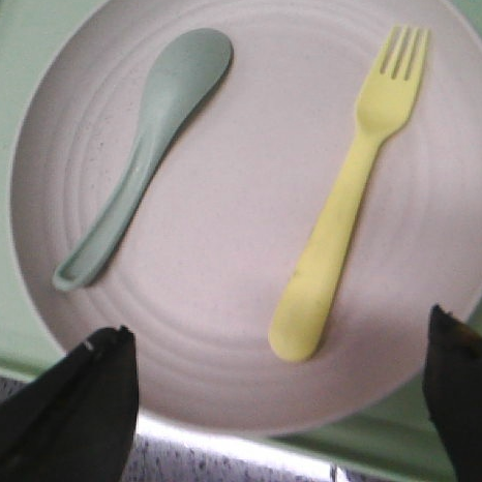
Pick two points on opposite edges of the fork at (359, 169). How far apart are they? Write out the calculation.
Actual span ≈ 16.3 cm
Edge pixels: (285, 360), (414, 28)
Apparent span = √((414 - 285)² + (360 - 28)²) = 356 px
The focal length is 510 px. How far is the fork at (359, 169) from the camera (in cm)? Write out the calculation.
Distance from the camera = focal length × actual span / apparent span = 510 × 16.3 / 356 = 23.4 cm
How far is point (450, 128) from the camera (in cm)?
23.1
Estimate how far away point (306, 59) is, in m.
0.259
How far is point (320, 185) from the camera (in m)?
0.242
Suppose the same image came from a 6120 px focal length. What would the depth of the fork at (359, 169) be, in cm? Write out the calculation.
Distance from the camera = focal length × actual span / apparent span = 6120 × 16.3 / 356 = 280.2 cm
